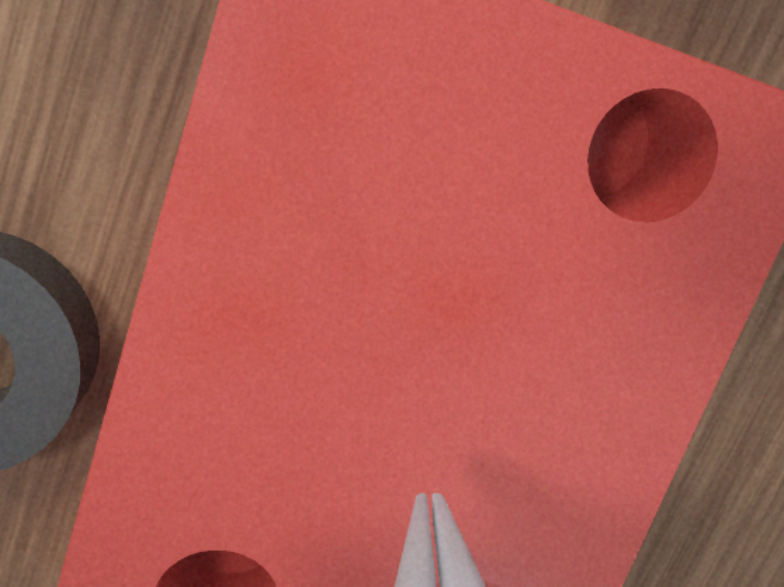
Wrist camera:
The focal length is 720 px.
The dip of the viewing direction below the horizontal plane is 72 deg.
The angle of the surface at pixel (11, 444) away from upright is 90 deg.
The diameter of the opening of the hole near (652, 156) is 3.2 cm.
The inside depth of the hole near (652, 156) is 3.7 cm.
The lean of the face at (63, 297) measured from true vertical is 0 deg.
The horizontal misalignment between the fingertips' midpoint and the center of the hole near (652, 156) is 9.0 cm.
